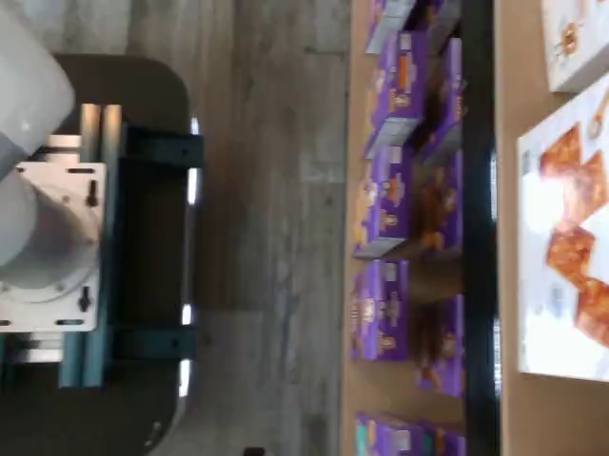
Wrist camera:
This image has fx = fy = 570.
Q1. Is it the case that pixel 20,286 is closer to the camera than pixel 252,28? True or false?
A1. True.

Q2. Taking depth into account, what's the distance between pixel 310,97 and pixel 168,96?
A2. 17.2 inches.

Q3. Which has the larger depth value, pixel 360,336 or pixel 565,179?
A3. Pixel 360,336.

